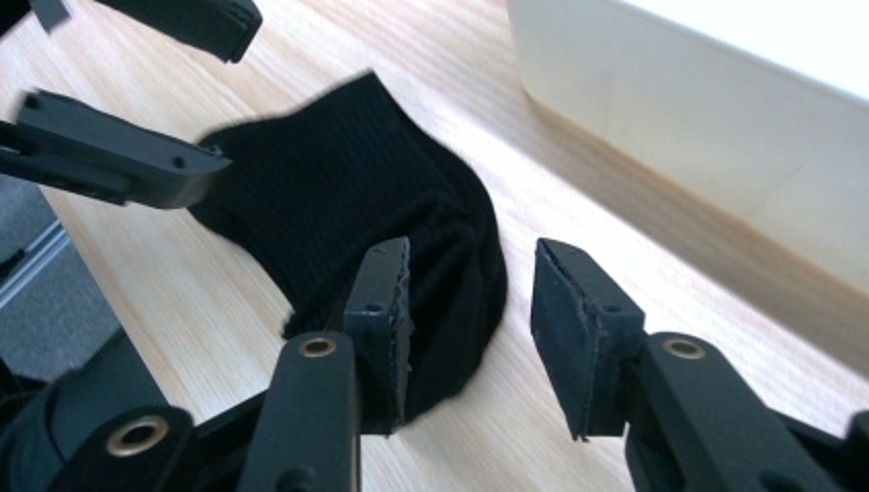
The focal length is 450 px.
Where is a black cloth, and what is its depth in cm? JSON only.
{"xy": [345, 181], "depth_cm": 19.2}
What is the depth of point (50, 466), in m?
0.246
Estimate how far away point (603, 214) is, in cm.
17.2
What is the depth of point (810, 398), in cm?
13.6
